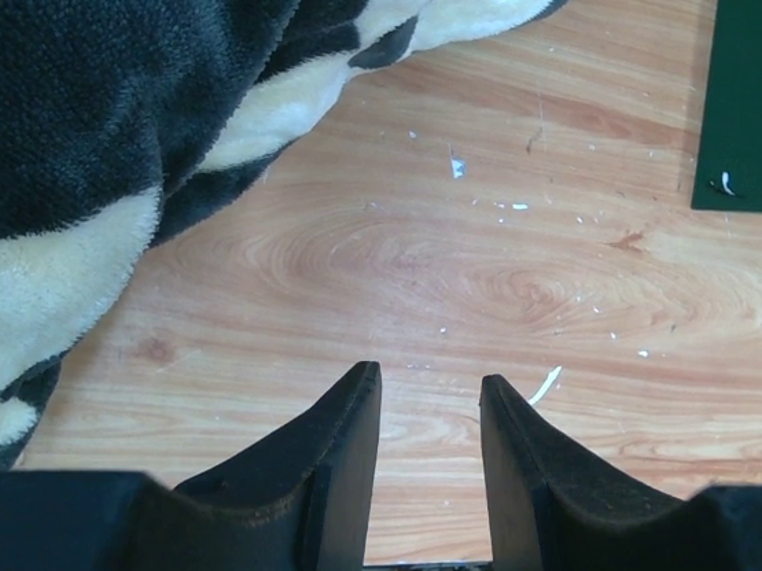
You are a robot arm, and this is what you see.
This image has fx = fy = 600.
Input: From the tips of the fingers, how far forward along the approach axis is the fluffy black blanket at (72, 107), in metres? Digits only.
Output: 0.013
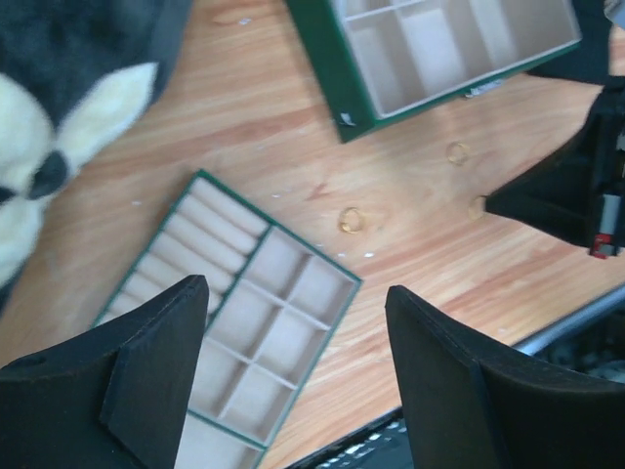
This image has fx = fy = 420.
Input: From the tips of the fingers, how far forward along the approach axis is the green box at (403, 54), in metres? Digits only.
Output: 0.269
